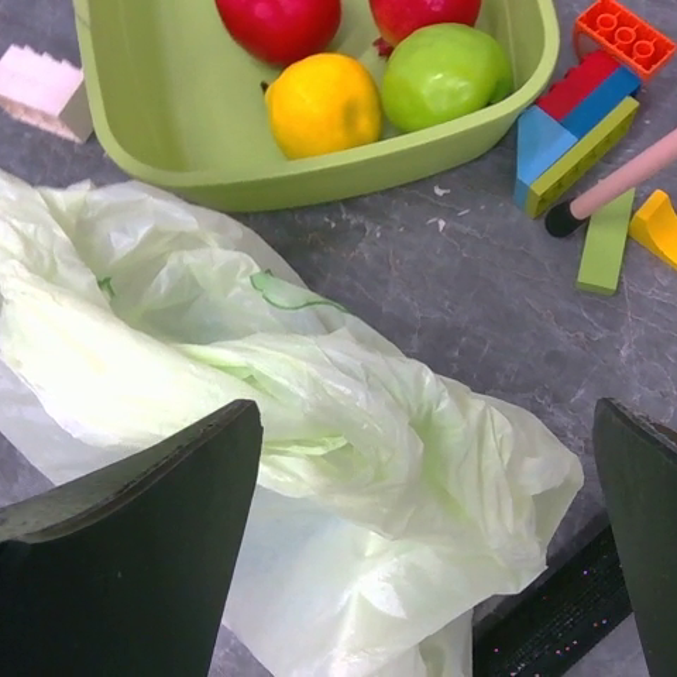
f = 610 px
<question>If a conveyor moved the red apple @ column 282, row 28 sideways until it reached the gripper, would it carry the red apple left or right in the camera image?</question>
<answer>right</answer>
<question>Is this statement true or false: the glossy round green fruit @ column 449, row 74 is not to the left of the red apple?</question>
<answer>true</answer>
